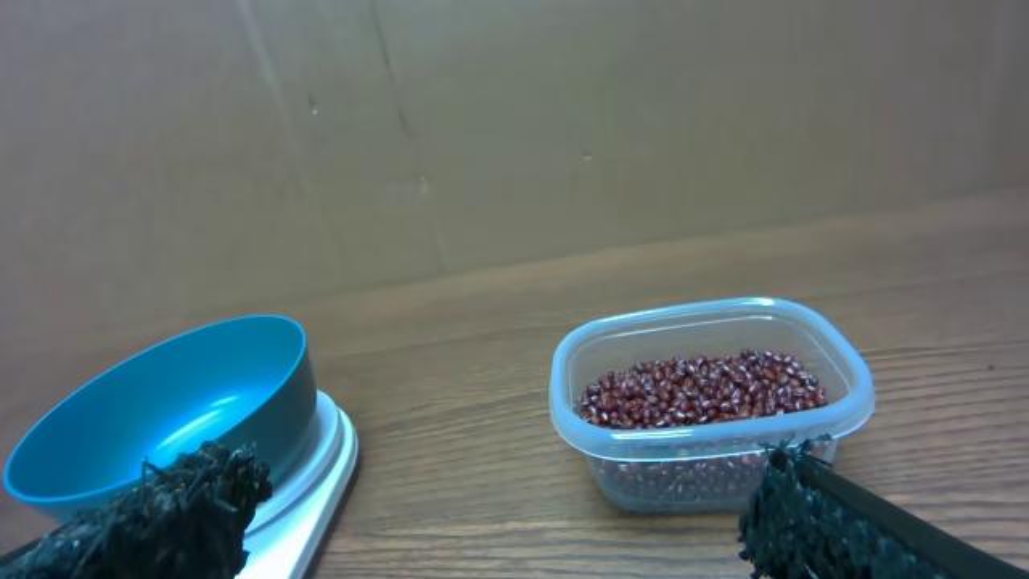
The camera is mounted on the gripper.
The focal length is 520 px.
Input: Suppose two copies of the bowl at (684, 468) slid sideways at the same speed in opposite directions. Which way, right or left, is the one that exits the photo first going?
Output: right
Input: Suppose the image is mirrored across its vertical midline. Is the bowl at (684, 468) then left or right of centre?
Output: left
